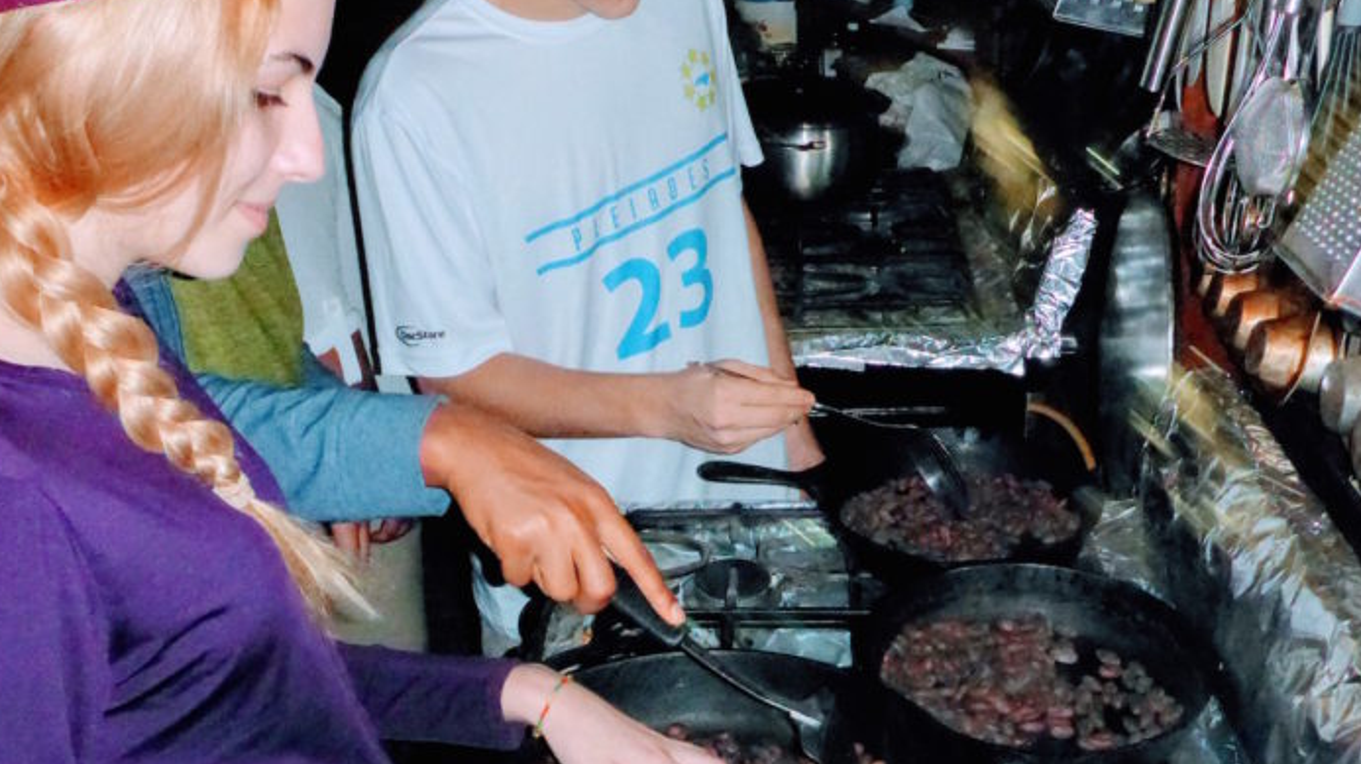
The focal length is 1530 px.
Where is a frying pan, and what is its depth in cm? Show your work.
Pixel: (888, 466)
Endpoints: (696, 470), (1077, 486)
Apparent span = √((1077 − 696)² + (486 − 470)²) = 381 px
Real span ≈ 41.3 cm
Depth = focal length × real span / apparent span = 1530 × 41.3 / 381 = 165.9 cm
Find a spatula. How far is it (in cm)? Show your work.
Pixel: (702, 656)
Endpoints: (611, 570), (823, 745)
Apparent span = √((823 − 611)² + (745 − 570)²) = 275 px
Real span ≈ 22.1 cm
Depth = focal length × real span / apparent span = 1530 × 22.1 / 275 = 123.0 cm
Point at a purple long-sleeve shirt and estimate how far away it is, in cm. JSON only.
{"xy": [118, 763], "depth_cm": 85.2}
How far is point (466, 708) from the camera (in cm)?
114.8
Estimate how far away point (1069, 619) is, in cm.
140.7
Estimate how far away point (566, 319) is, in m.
1.60
